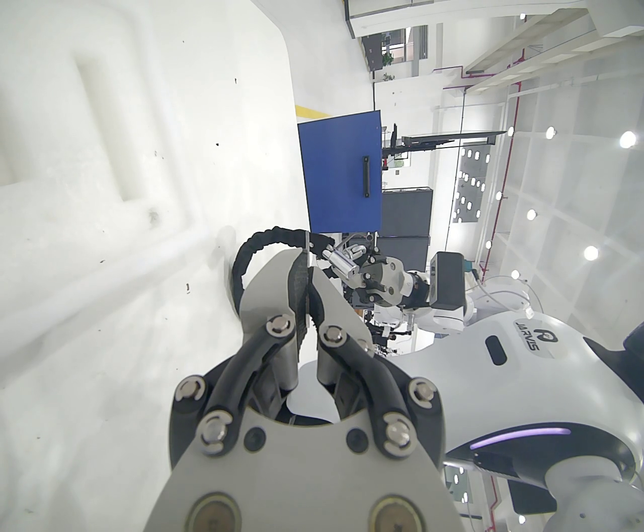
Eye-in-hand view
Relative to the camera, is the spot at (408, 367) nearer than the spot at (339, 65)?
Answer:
Yes
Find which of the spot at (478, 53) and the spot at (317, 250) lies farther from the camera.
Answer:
The spot at (478, 53)
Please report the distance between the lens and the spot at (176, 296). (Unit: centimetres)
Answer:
26.0 centimeters
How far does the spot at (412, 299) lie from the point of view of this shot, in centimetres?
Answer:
37.9 centimeters
